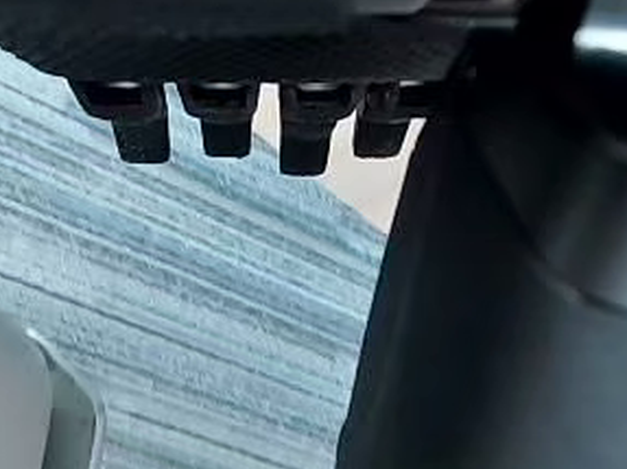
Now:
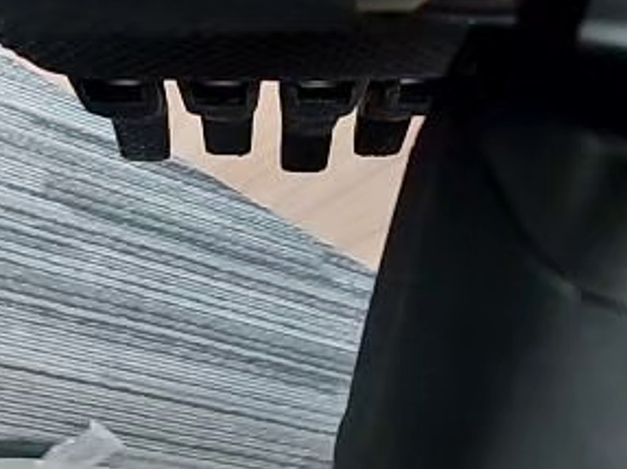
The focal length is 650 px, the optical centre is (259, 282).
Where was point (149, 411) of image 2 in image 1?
[140, 344]
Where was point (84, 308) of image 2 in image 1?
[86, 228]
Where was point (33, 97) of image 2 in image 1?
hidden
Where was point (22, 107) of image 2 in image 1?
hidden
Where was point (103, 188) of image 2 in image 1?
hidden
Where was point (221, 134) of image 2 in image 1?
on the gripper
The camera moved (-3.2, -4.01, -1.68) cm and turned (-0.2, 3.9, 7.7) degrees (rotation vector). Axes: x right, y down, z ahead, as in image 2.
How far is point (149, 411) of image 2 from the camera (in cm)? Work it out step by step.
Match in image 1: (140, 344)
Lens distortion: small
Without the rotation = (140, 344) rotated by (0.2, -3.9, -7.7) degrees = (103, 361)
Shift in y = 361 - 411 = -50 px
Pixels from centre = 361 - 282 = 79 px
Depth = (focal length · move down - pixels from centre · move ahead) / shift = (650 · (-4.01) - 79 · (-1.68)) / (-50) = (-2606.5 - (-132.72)) / (-50) = -2473.78 / (-50) = 49.5 cm
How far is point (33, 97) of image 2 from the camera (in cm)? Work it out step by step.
Match in image 1: hidden, so can't triangulate
Depth by eye ≈ 51.2 cm
